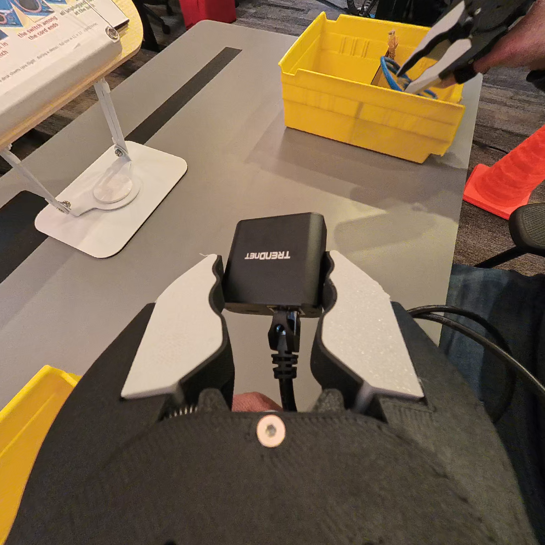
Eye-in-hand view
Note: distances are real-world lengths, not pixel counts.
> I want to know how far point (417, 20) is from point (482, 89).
Looks like 93.6 centimeters.
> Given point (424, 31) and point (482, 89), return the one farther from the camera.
Point (482, 89) lies farther out.
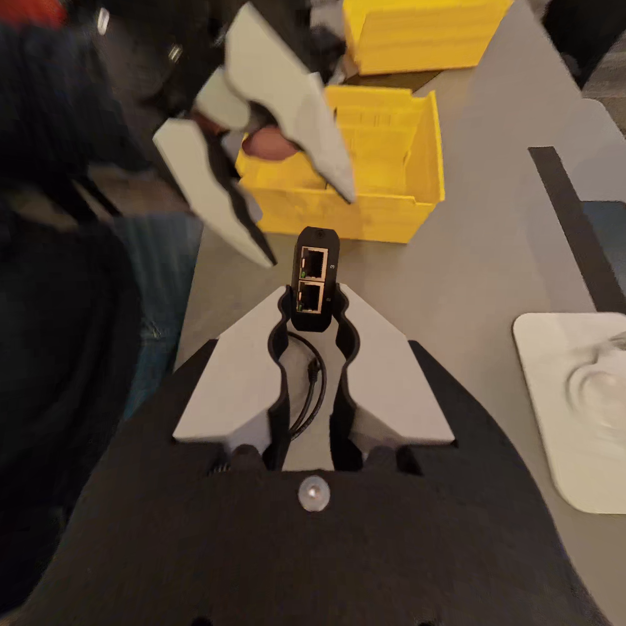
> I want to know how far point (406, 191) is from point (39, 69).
Looks like 46.9 centimeters.
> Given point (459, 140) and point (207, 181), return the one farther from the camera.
Point (459, 140) lies farther out.
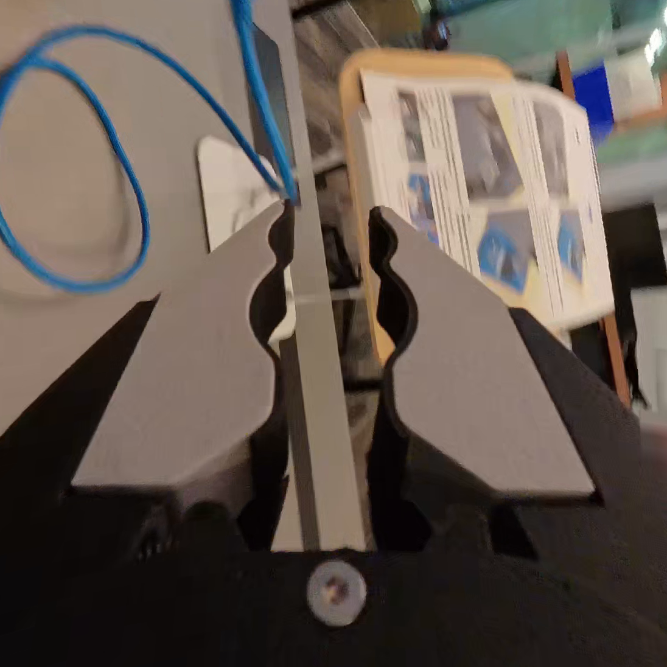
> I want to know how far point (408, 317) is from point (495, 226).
Looks like 47.3 centimeters.
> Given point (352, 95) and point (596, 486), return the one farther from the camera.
Point (352, 95) lies farther out.
